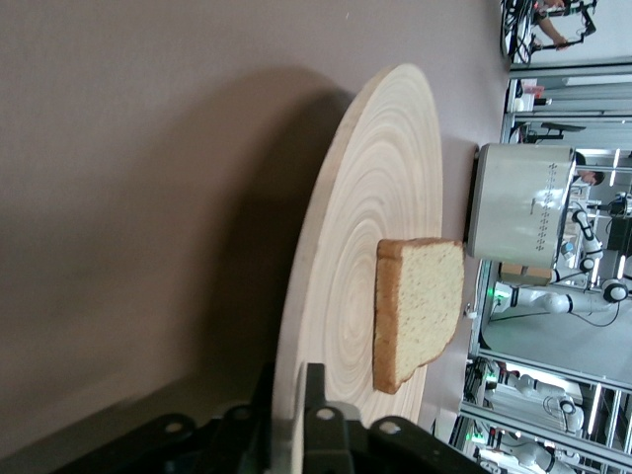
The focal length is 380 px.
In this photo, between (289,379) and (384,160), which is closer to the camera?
(289,379)

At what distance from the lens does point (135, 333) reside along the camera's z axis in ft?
0.420

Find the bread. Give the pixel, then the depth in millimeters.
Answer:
(420, 309), 310 millimeters

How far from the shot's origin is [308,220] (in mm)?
138

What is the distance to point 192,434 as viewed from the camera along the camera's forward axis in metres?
0.110

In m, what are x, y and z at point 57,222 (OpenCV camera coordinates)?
(-0.070, -0.005, 0.102)

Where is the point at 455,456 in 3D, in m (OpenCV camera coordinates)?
(0.035, 0.055, 0.097)

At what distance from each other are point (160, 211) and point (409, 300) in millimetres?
211

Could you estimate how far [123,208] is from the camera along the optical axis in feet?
0.388

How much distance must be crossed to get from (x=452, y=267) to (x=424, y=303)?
0.202 feet

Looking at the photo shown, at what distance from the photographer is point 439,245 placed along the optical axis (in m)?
0.326

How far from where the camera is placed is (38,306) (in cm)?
10.0

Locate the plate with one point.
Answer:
(371,247)

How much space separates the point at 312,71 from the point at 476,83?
2.034ft

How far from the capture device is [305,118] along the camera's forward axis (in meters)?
0.201

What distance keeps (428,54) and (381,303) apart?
27.0 centimetres

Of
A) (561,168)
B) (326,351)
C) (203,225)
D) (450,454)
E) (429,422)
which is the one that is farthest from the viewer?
(429,422)

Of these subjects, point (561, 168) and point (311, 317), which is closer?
point (311, 317)

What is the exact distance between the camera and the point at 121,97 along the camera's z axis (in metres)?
0.112
